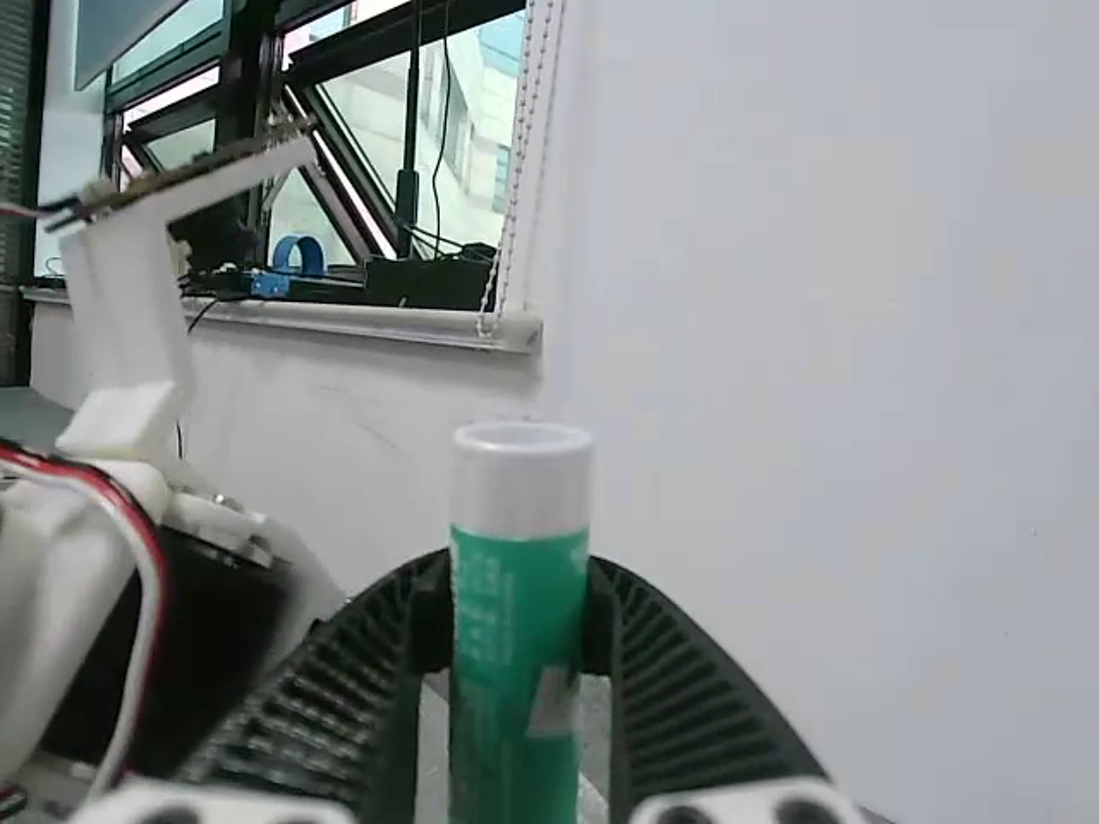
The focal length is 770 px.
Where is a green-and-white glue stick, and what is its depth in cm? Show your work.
Position in the image: (521, 493)
Edge pixels: (456, 621), (581, 626)
Span in the image = √((581 − 456)² + (626 − 621)²) = 125 px
True span ≈ 1.9 cm
Depth = focal length × true span / span in the image = 770 × 1.9 / 125 = 11.7 cm
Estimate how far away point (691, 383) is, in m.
0.56
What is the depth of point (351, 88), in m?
1.40
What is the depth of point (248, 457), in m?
1.11
